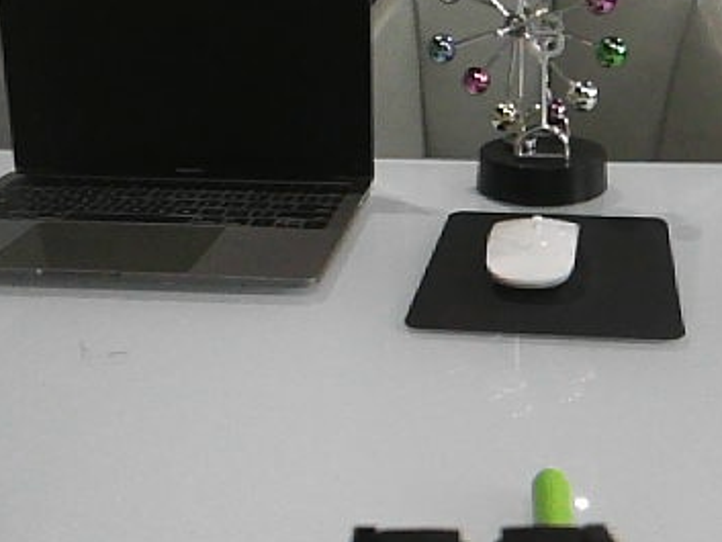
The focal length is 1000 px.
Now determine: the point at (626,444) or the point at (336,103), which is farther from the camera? point at (336,103)
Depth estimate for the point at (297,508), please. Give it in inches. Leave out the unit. 17.0
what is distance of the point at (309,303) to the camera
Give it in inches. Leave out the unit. 24.8
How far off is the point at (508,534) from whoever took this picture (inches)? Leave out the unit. 4.5
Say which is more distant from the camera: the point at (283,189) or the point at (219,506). point at (283,189)
